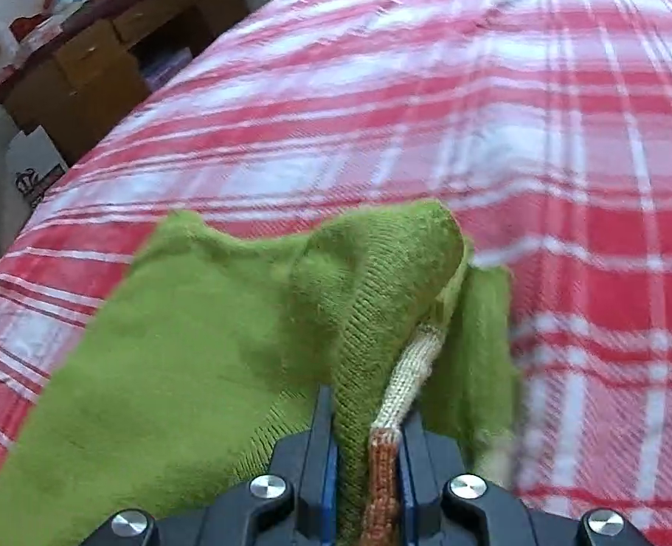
By my estimate, the spot at (567, 60) is 12.3 inches from the camera.
The wooden desk @ (113, 60) lies at roughly 55.5 inches from the camera.
A straight line from the wooden desk @ (113, 60) to the spot at (354, 74) would be 56.2 inches long.
Measured from the camera, the spot at (282, 485) is 3.2 inches away.
The distance from the camera to the spot at (548, 396) is 5.8 inches.
